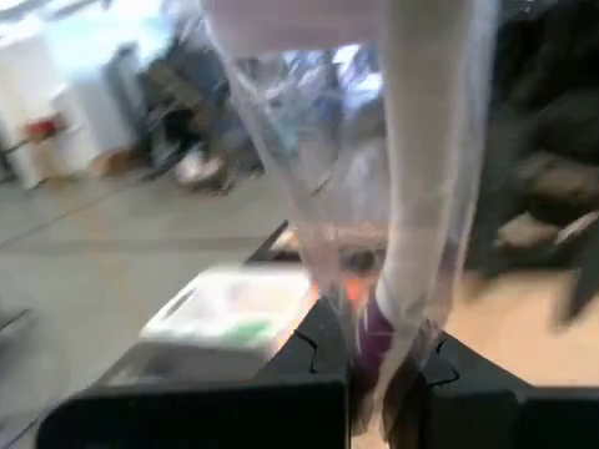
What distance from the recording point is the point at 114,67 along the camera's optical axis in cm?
489.4

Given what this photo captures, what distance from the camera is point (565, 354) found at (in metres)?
0.420

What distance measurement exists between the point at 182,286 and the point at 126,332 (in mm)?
468

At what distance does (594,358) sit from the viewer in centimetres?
40.5

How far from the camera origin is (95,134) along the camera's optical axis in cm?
520.5

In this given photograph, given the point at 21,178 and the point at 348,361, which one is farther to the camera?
the point at 21,178

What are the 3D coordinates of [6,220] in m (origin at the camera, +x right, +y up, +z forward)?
(-3.594, 0.053, 5.130)

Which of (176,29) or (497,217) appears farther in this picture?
(176,29)

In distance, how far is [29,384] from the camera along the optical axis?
2.135 m

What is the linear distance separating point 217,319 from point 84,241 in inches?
159.08

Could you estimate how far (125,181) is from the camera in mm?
5569

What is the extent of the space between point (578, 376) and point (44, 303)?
3.409 metres

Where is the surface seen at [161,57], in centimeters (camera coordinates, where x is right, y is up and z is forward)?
(-149.8, 181.7, 448.9)

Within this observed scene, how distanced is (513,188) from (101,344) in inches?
101.00

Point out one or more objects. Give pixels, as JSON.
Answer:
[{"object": "clear wrapper", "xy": [399, 187]}]

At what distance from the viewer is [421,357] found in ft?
0.217

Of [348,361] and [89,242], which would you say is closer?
[348,361]

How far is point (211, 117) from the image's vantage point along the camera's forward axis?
4.693 m
